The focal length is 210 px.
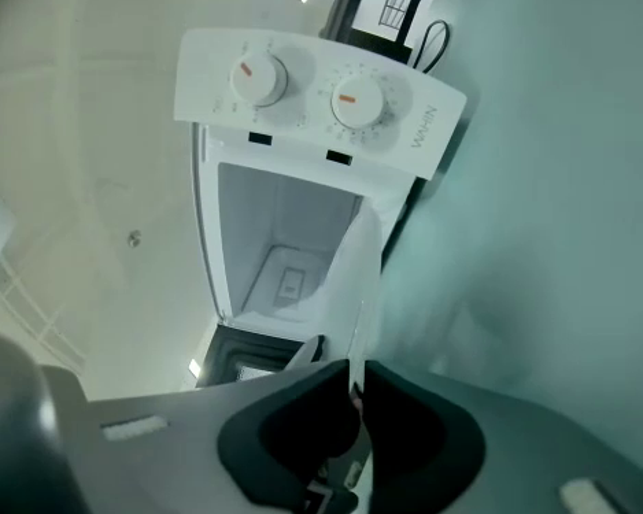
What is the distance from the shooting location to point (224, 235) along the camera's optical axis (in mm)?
283

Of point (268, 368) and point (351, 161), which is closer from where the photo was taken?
point (351, 161)

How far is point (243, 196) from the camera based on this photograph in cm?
31.6

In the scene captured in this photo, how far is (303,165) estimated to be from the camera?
207 millimetres

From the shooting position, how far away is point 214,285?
1.103 ft

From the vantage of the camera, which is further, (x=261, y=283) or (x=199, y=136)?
(x=261, y=283)

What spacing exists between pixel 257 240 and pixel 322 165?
290 millimetres

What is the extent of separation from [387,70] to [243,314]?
43.1 centimetres

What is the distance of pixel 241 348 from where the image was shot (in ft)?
1.200

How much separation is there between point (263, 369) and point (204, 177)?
1.065 ft

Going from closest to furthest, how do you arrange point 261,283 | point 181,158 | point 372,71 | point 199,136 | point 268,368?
point 372,71, point 199,136, point 268,368, point 261,283, point 181,158

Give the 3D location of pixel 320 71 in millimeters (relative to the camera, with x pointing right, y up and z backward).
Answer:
(-7, 153, -141)

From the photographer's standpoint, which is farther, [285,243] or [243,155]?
[285,243]

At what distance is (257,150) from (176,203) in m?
4.216

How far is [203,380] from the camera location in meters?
0.319

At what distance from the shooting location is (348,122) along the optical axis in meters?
0.151

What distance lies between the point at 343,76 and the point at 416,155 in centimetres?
9.3

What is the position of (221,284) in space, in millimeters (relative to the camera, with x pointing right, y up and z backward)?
(-165, -44, -332)

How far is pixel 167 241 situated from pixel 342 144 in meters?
4.101

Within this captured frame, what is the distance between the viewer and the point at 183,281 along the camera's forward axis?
3.368 meters

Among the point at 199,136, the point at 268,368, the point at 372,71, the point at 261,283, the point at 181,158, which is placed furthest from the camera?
the point at 181,158

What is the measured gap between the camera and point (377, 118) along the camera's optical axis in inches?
5.77

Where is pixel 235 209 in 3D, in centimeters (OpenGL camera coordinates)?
(-12.7, 6.9, -29.8)
